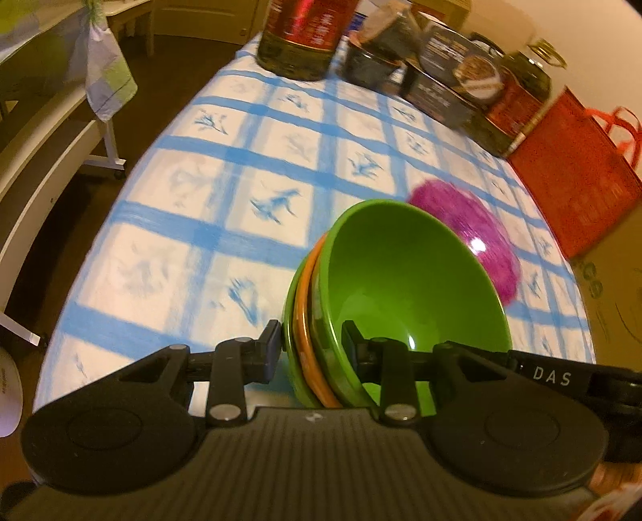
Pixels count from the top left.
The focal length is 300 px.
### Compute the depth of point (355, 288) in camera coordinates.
20.1 cm

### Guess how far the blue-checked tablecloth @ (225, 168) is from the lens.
32.4 cm

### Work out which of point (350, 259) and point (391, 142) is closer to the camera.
point (350, 259)

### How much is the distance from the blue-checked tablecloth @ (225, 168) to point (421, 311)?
25.6 cm

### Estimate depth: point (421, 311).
20.7 cm

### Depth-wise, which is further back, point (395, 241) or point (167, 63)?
point (167, 63)

